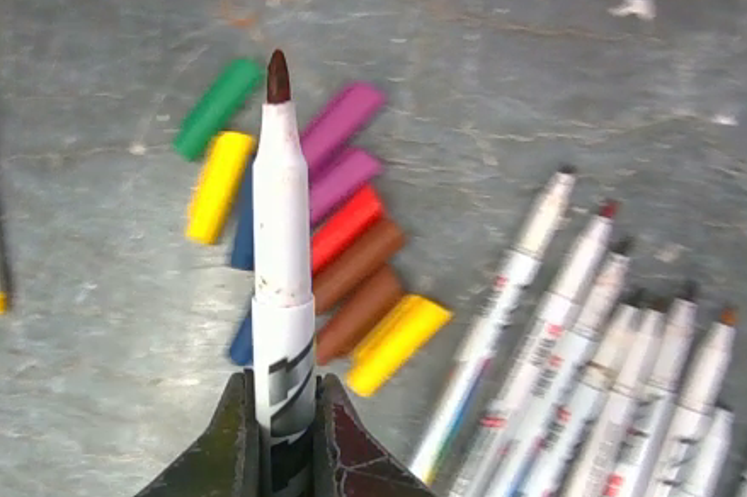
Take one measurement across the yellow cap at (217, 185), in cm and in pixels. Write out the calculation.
Real size ≈ 4.0 cm
Endpoints: (199, 240), (236, 132)
Size in pixels = √((236 − 199)² + (240 − 132)²) = 114 px
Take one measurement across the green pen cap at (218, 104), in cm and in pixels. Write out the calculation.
Real size ≈ 4.1 cm
Endpoints: (179, 154), (252, 62)
Size in pixels = √((252 − 179)² + (154 − 62)²) = 117 px
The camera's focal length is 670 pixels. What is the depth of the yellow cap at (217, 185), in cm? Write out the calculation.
Depth = focal length × real size / size in pixels = 670 × 4.0 / 114 = 23.5 cm
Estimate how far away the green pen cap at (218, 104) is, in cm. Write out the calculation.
Depth = focal length × real size / size in pixels = 670 × 4.1 / 117 = 23.5 cm
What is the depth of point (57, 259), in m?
0.26
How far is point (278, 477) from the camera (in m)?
0.09
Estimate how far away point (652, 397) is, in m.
0.21
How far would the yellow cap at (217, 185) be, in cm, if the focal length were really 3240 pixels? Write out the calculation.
Depth = focal length × real size / size in pixels = 3240 × 4.0 / 114 = 113.7 cm
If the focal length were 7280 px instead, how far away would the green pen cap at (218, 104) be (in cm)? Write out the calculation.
Depth = focal length × real size / size in pixels = 7280 × 4.1 / 117 = 255.1 cm
